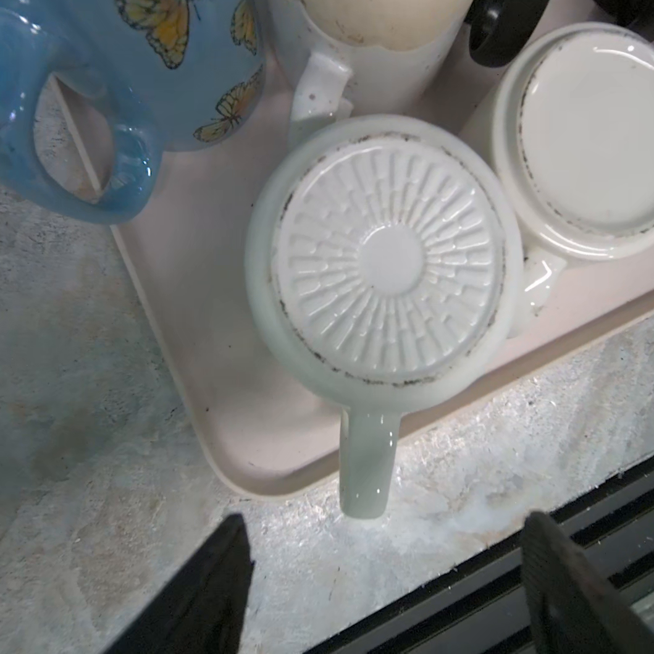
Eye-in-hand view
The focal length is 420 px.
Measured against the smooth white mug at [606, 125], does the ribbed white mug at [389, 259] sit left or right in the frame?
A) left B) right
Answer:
A
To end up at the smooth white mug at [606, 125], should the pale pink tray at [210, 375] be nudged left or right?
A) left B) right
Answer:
B
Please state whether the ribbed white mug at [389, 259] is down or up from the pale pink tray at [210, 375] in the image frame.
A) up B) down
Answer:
A
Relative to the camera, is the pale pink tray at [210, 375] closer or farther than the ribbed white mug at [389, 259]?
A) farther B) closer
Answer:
A
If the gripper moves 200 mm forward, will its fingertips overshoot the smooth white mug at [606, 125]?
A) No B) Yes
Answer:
B
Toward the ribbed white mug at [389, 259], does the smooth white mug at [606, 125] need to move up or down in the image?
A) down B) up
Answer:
A
